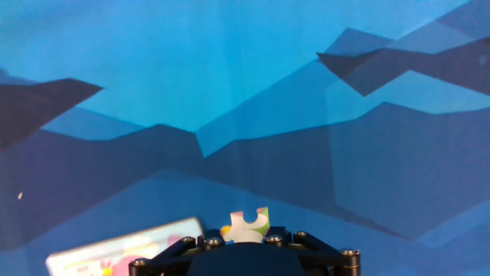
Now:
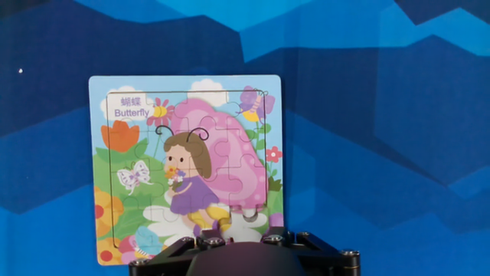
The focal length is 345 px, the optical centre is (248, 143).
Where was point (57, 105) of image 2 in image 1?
[54, 218]
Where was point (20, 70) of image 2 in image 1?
[19, 194]
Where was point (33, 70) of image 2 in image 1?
[29, 192]
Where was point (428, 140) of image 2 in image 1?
[391, 202]
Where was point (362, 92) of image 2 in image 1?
[318, 167]
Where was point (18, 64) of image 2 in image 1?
[17, 190]
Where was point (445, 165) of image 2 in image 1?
[412, 222]
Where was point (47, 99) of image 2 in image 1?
[46, 214]
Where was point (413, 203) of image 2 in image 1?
[384, 260]
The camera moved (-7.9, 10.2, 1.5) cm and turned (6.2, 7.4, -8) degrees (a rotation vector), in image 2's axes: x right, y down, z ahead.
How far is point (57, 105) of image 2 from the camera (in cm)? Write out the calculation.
Same point in image 1: (54, 218)
Lens distortion: small
Without the rotation = (54, 218) rotated by (-6.2, -7.4, 8) degrees = (-29, 232)
Shift in y = 232 − 105 = 127 px
Pixels from centre = 232 − 143 = 89 px
Depth = (focal length × move down − pixels from centre × move ahead) ÷ shift = (345 × 10.2 − 89 × 1.5) ÷ 127 = (3519 − 133.5) ÷ 127 = 3385.5 ÷ 127 = 26.7 cm
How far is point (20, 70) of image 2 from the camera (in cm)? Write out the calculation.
Same point in image 1: (19, 194)
Lens distortion: small
Without the rotation = (19, 194) rotated by (-6.2, -7.4, 8) degrees = (-65, 200)
Shift in y = 200 − 70 = 130 px
Pixels from centre = 200 − 143 = 57 px
Depth = (focal length × move down − pixels from centre × move ahead) ÷ shift = (345 × 10.2 − 57 × 1.5) ÷ 130 = (3519 − 85.5) ÷ 130 = 3433.5 ÷ 130 = 26.4 cm
